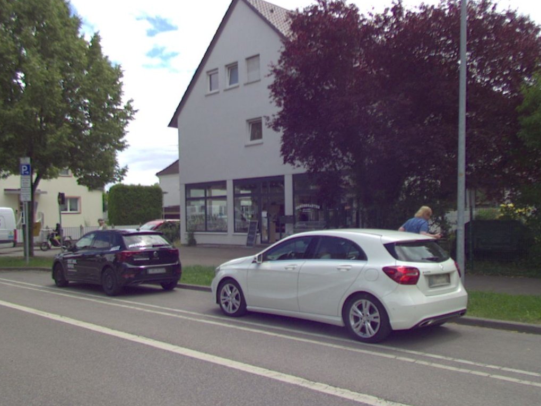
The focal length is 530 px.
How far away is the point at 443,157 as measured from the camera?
43.1 feet

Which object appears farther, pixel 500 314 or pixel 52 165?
pixel 52 165

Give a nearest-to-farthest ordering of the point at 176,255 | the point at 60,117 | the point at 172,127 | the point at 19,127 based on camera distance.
1. the point at 176,255
2. the point at 19,127
3. the point at 60,117
4. the point at 172,127

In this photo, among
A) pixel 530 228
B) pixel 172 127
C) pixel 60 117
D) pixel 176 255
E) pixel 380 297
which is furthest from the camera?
pixel 172 127

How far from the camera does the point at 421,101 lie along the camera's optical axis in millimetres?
13577

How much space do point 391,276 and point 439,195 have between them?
964 centimetres

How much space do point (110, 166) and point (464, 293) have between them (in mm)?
16202

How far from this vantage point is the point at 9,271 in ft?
61.0

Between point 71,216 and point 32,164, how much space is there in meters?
22.0

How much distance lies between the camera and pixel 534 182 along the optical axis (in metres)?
13.2

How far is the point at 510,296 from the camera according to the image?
9168 millimetres

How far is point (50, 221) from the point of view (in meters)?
39.4

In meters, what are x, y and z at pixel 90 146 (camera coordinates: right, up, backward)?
(-8.15, 2.46, -23.73)

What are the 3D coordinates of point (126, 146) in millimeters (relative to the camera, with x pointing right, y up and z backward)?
(-6455, 2463, -23453)

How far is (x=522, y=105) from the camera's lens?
12086 mm

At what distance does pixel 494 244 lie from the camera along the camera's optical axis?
47.3ft

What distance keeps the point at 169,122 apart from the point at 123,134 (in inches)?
192

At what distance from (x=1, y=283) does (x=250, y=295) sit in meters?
9.46

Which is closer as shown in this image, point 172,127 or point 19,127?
point 19,127

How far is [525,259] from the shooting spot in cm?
1473

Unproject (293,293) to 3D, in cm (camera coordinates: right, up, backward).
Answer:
(32, -126, -758)

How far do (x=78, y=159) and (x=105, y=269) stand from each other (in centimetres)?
1082

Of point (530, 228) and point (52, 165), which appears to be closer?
point (530, 228)
